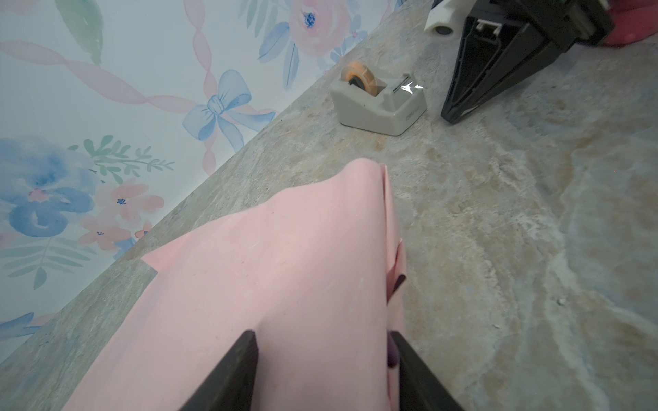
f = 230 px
Input: By what amount is the grey tape dispenser at x=379, y=101 deeper than the paper-covered form at x=266, y=267?
A: 75 millimetres
B: 263 millimetres
C: 140 millimetres
D: 40 millimetres
Output: C
Input: At what distance from the camera does the surface at x=120, y=396 appear?
A: 116 millimetres
B: 1050 millimetres
C: 504 millimetres
D: 242 millimetres
Output: A
Input: How far is the surface at x=65, y=366 from me, looking through this camera?
A: 165 millimetres
B: 310 millimetres
Output: B
Input: I'd like to know which is nearer the camera: the surface at x=290, y=176 or the surface at x=102, y=270.
A: the surface at x=102, y=270
B: the surface at x=290, y=176
Output: B
Input: As seen in the photo, which lies farther from the camera: the surface at x=304, y=59 or the surface at x=52, y=28?
A: the surface at x=52, y=28
B: the surface at x=304, y=59
Output: B
